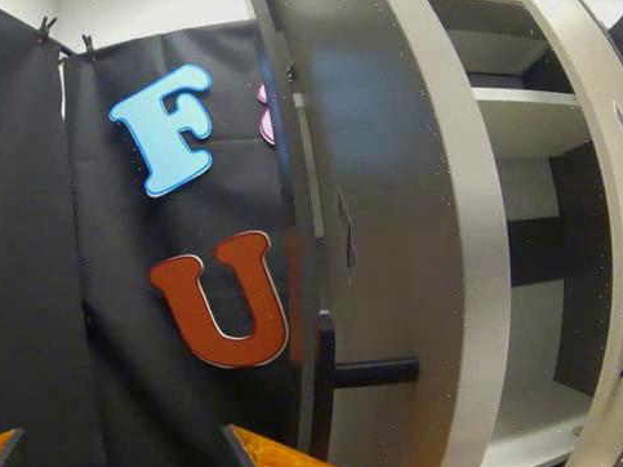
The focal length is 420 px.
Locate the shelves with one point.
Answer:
(530, 130)

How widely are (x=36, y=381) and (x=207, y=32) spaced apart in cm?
110.5

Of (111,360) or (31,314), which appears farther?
(111,360)

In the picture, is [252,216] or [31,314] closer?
[31,314]

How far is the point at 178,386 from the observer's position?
0.926 m

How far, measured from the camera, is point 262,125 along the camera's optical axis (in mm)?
984

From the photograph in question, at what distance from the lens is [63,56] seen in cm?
96.3

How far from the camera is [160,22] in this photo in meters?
1.403

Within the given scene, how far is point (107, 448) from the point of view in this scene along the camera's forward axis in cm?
85.1

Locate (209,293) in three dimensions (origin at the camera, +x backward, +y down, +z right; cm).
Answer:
(-93.2, 15.9, -23.4)

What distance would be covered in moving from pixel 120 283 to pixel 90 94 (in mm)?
602

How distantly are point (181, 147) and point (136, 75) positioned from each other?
293 millimetres

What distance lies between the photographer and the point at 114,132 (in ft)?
3.167

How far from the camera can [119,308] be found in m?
0.902

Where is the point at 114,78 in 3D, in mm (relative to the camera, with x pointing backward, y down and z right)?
(-981, -507, -505)

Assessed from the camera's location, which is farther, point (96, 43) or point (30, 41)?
point (96, 43)

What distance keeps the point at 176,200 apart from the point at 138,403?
0.593 metres

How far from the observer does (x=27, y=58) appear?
0.749 m
